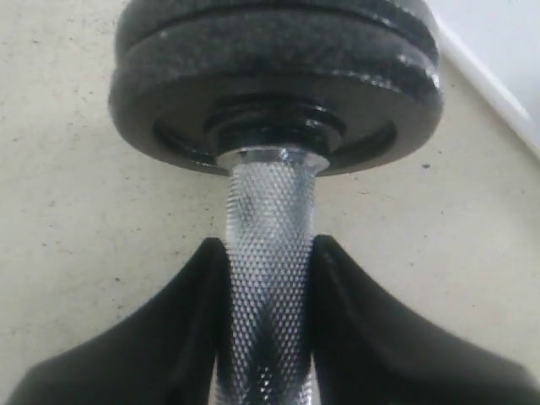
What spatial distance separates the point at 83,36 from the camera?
7.15 inches

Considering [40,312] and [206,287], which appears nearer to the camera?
[206,287]

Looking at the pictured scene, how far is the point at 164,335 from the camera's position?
75 millimetres

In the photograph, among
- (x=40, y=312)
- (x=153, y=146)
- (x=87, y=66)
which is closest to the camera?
(x=153, y=146)

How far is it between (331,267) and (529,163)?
6.49 inches

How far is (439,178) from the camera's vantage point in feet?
0.651

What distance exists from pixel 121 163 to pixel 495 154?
0.583 ft

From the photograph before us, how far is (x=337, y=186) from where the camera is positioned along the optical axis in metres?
0.187

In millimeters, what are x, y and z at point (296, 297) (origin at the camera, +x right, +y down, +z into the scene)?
(7, 29, 105)

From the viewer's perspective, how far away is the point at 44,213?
15.6 centimetres

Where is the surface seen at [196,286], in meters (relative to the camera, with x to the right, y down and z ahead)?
(-0.016, 0.023, 0.094)

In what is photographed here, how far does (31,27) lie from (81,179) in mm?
71

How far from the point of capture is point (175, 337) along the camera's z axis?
0.246 feet

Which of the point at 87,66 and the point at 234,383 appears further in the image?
the point at 87,66

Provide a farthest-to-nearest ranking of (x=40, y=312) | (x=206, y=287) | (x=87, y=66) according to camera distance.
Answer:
(x=87, y=66) → (x=40, y=312) → (x=206, y=287)

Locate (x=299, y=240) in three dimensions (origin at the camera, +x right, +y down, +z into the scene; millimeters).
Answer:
(8, 15, 107)

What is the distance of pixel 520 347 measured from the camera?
0.184m

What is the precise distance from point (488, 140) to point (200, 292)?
0.588ft

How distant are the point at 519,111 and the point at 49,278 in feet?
0.769

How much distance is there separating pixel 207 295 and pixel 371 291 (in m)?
0.036

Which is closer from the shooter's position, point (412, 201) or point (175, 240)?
point (175, 240)

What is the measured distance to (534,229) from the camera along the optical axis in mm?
202

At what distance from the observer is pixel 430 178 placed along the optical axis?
197 mm
